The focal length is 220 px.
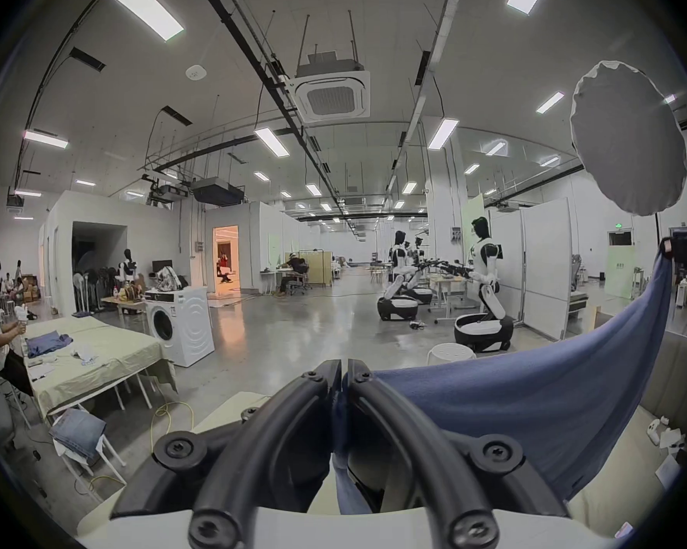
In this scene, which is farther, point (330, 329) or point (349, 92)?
point (330, 329)

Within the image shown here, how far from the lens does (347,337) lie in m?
3.139

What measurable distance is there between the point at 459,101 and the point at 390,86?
6.503 ft

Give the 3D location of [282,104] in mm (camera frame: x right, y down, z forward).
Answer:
(-978, -2723, 2756)

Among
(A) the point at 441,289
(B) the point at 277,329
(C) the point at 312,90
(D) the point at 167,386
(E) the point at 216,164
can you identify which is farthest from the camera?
(E) the point at 216,164

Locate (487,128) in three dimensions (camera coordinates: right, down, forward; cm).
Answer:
(473.8, -472.9, 511.2)

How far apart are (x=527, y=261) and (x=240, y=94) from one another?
6653 mm

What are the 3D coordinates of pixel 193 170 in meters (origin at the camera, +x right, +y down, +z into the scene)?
(-5.011, -3.437, 5.699)

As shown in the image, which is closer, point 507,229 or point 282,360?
point 282,360

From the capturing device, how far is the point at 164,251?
5615 mm

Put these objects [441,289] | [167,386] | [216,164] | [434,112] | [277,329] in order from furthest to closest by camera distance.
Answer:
[216,164] > [434,112] > [441,289] > [277,329] > [167,386]

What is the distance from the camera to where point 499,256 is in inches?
82.88

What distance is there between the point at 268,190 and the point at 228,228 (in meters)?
2.314

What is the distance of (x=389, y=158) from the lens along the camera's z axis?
7.305 metres

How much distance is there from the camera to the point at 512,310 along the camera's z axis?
293.9 centimetres

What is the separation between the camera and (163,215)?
552.7 centimetres

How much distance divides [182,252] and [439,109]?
916.5 cm

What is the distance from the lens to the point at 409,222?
7932 millimetres

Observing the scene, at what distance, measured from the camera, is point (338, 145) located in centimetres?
676.9

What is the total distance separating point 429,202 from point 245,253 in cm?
604.6

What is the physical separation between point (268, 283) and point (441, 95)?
25.273ft

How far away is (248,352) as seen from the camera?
251.5 centimetres

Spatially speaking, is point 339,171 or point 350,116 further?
point 339,171
